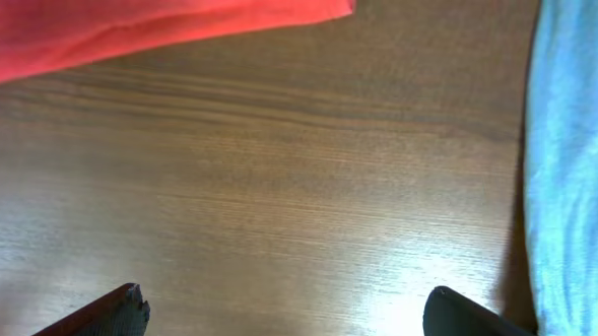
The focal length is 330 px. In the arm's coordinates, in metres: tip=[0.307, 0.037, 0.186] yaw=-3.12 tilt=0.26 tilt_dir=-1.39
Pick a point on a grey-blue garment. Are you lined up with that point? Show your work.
Grey-blue garment: pixel (568, 165)
Where the gripper would land: (295, 183)
Offset right in the picture ≈ 0.219 m
Offset up in the picture ≈ 0.020 m
Picture right, in the arm's axes = (cos(yaw), sin(yaw)) = (cos(-3.12), sin(-3.12)) = (-1.000, -0.022)
Picture up, in the arm's axes = (-sin(yaw), cos(yaw)) = (0.022, -1.000)
Move = offset right · picture right + offset up · picture up = 0.219 · (-1.000, -0.022) + 0.020 · (0.022, -1.000) = (-0.219, -0.025) m
Target = tip + move = (0.307, 0.037) + (-0.219, -0.025) = (0.088, 0.012) m
Distance to move = √((-0.219)² + (-0.025)²) = 0.220 m
Lined up (within 0.02 m)? 0.220 ≥ 0.02, so no
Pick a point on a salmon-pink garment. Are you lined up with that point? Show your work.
Salmon-pink garment: pixel (28, 37)
Where the gripper would land: (295, 183)
Offset right in the picture ≈ -0.227 m
Offset up in the picture ≈ 0.123 m
Picture right, in the arm's axes = (cos(yaw), sin(yaw)) = (cos(-3.12), sin(-3.12)) = (-1.000, -0.022)
Picture up, in the arm's axes = (-sin(yaw), cos(yaw)) = (0.022, -1.000)
Move = offset right · picture right + offset up · picture up = -0.227 · (-1.000, -0.022) + 0.123 · (0.022, -1.000) = (0.230, -0.118) m
Target = tip + move = (0.307, 0.037) + (0.230, -0.118) = (0.537, -0.081) m
Distance to move = √(0.230² + (-0.118)²) = 0.259 m
Lined up (within 0.02 m)? 0.259 ≥ 0.02, so no
